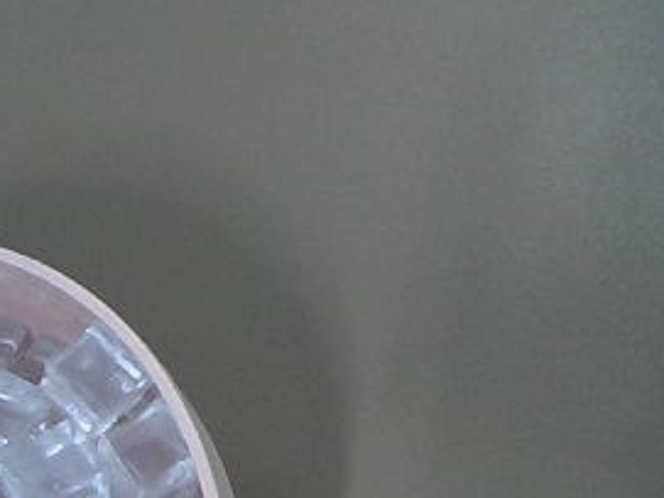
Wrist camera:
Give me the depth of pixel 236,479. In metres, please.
0.369 metres.
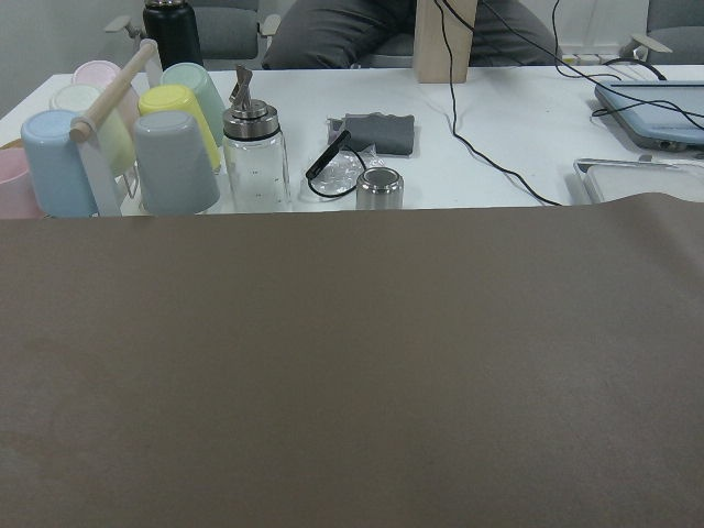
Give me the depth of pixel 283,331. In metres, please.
0.346 metres.
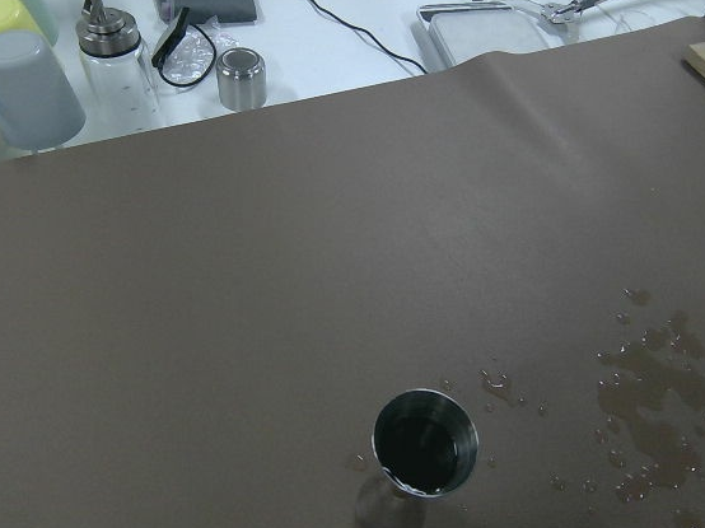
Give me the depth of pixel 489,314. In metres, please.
0.437 metres.
